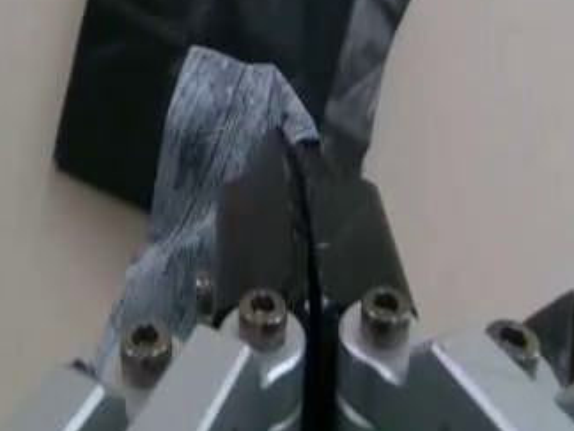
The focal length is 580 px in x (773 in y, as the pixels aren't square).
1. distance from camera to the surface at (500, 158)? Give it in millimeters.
Around 676mm
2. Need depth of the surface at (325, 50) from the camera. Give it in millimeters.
Around 509mm
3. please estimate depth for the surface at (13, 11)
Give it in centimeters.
Around 46.3cm
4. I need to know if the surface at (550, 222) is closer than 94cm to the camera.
Yes
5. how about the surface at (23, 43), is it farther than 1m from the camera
No
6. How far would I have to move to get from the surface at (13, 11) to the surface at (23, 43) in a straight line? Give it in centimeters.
Around 2.2cm
